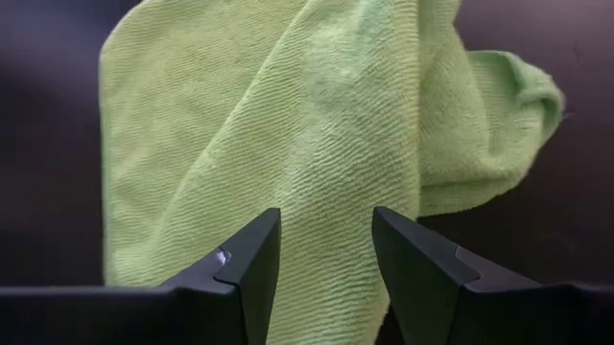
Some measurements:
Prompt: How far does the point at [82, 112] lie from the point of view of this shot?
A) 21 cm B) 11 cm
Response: A) 21 cm

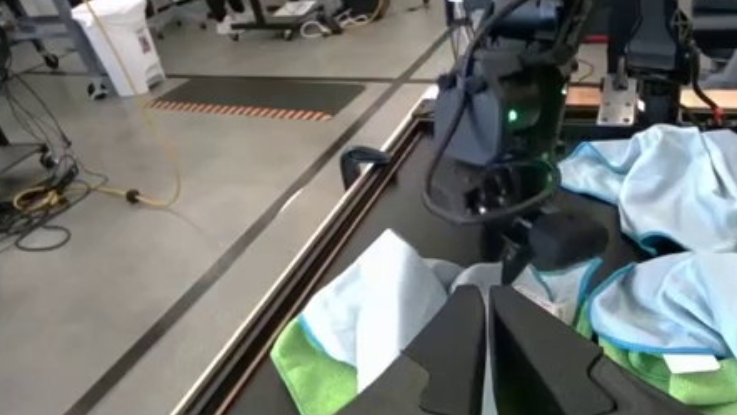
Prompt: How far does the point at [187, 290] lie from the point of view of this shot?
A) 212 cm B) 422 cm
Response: A) 212 cm

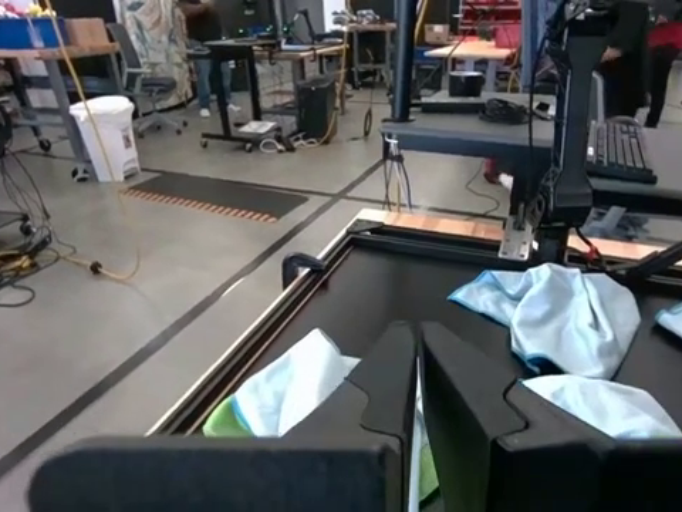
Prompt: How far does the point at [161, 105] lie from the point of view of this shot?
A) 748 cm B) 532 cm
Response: B) 532 cm

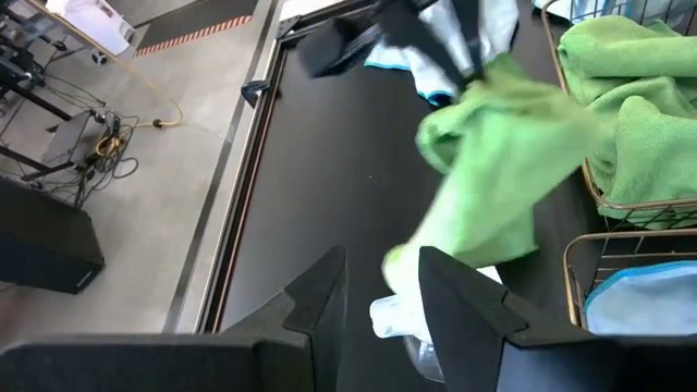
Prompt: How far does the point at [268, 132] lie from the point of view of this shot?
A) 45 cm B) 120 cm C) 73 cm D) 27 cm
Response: C) 73 cm

